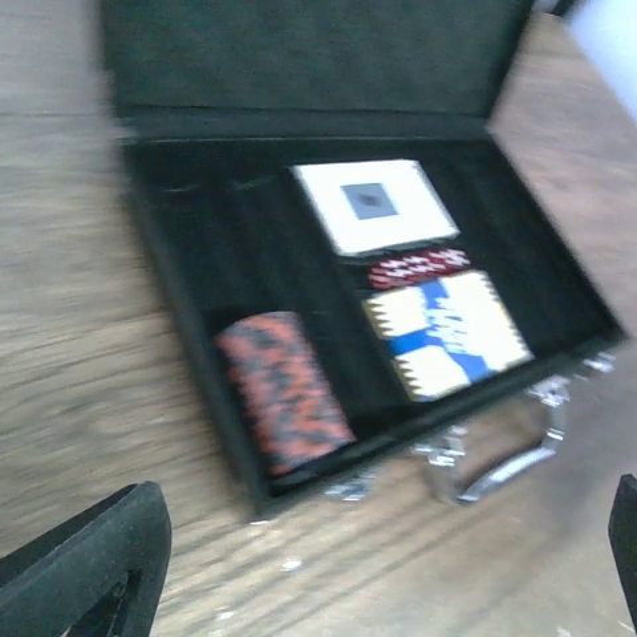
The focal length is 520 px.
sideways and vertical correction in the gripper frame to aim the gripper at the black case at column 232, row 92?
Left by 9.0 cm, up by 6.7 cm
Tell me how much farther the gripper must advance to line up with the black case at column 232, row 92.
25.3 cm
